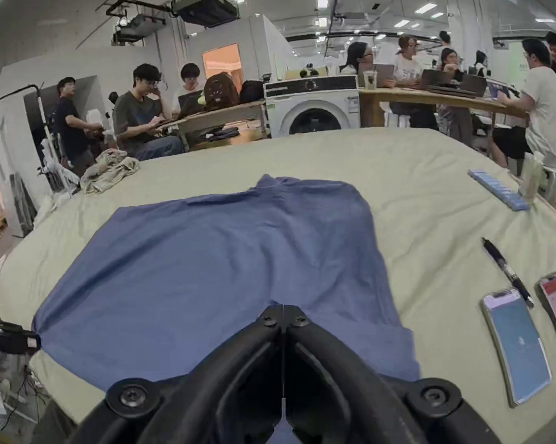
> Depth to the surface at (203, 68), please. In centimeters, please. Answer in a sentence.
The depth of the surface at (203, 68) is 511.4 centimeters.
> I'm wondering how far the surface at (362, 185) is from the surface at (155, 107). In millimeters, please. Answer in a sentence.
The distance of the surface at (155, 107) from the surface at (362, 185) is about 1941 millimeters.
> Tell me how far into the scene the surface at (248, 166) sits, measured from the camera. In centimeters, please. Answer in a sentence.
The distance between the lens and the surface at (248, 166) is 68.5 centimeters.
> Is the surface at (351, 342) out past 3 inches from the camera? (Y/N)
Y
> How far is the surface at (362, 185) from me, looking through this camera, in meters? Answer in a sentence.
The surface at (362, 185) lies at roughly 0.456 meters from the camera.
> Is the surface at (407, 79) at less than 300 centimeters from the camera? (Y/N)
Y
